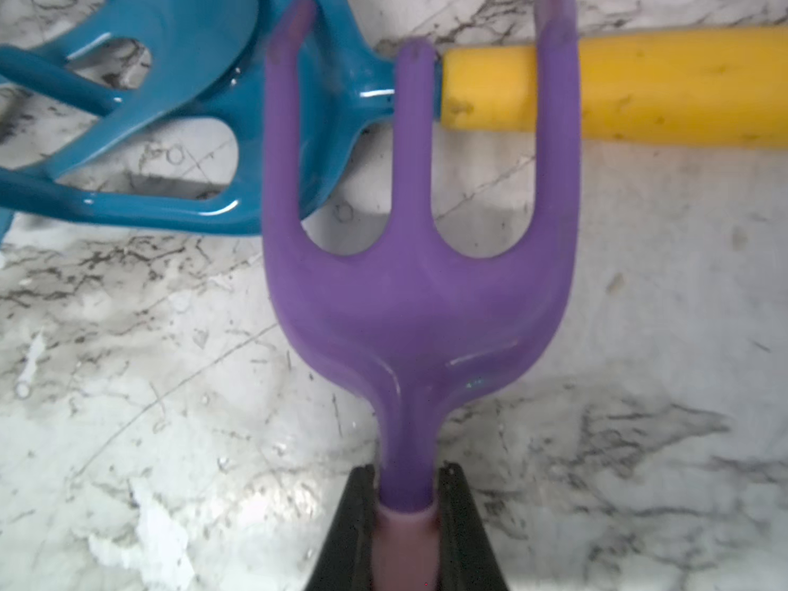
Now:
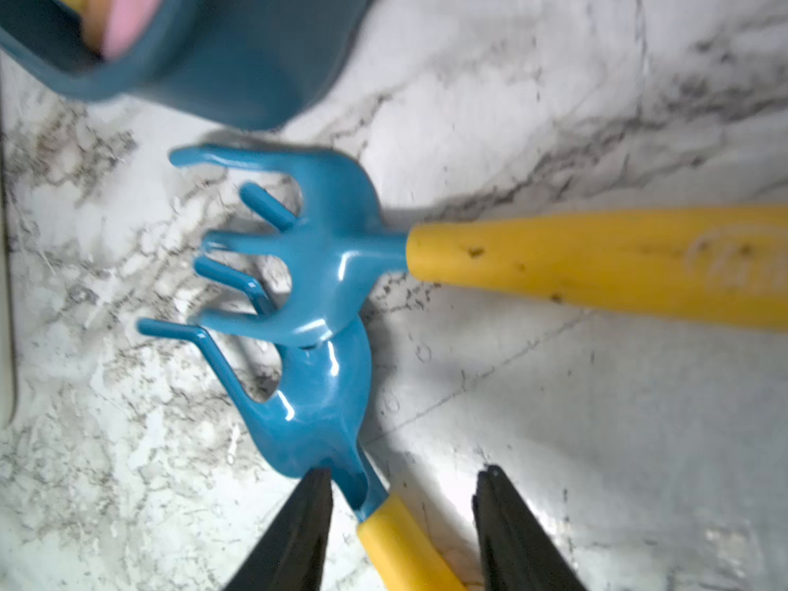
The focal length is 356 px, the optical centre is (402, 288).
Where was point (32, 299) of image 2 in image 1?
out of view
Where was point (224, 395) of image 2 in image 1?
[16, 293]
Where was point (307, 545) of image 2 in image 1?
on the gripper
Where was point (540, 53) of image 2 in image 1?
out of view
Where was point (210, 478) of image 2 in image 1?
out of view
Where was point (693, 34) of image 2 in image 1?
out of view
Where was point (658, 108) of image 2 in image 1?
out of view
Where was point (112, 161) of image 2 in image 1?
out of view
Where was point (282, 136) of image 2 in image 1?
out of view
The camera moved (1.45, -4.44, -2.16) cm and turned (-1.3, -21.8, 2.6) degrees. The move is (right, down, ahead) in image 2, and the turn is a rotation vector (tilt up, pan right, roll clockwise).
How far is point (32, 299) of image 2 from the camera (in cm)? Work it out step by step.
In image 1: out of view, so can't triangulate
Depth by eye ≈ 24.9 cm
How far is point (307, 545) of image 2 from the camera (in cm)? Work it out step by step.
In image 1: it moves with the camera, so can't triangulate
Depth by eye ≈ 7.5 cm
